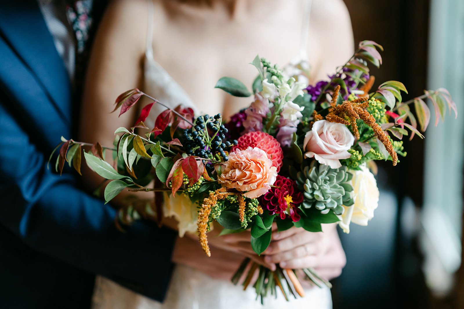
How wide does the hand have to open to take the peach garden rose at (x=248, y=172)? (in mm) 60 mm
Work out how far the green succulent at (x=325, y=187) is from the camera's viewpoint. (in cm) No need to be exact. 54 cm
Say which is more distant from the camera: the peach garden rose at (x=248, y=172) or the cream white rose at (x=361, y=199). the cream white rose
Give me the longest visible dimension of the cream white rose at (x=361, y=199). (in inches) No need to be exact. 4 in
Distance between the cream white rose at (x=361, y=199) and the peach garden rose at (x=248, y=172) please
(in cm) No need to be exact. 19 cm
